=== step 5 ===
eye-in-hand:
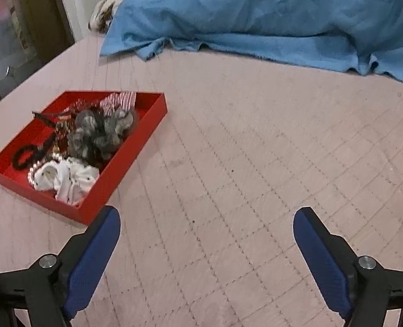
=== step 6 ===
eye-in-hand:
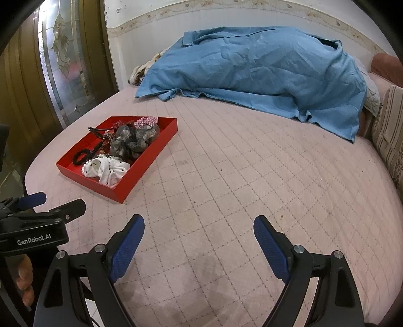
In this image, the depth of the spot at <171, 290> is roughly 137 millimetres.
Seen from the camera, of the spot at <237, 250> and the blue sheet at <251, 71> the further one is the blue sheet at <251, 71>.
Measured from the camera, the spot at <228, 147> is 319 millimetres away.
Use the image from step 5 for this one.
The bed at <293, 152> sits 315 millimetres from the camera.
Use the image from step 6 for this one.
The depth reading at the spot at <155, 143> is 287 millimetres.
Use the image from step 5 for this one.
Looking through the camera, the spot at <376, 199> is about 241 millimetres away.
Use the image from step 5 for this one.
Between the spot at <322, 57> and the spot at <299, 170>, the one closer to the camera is the spot at <299, 170>.
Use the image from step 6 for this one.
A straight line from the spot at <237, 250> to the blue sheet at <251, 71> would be 550 millimetres long.
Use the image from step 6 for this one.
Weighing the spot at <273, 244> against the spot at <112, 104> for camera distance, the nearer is the spot at <273, 244>.
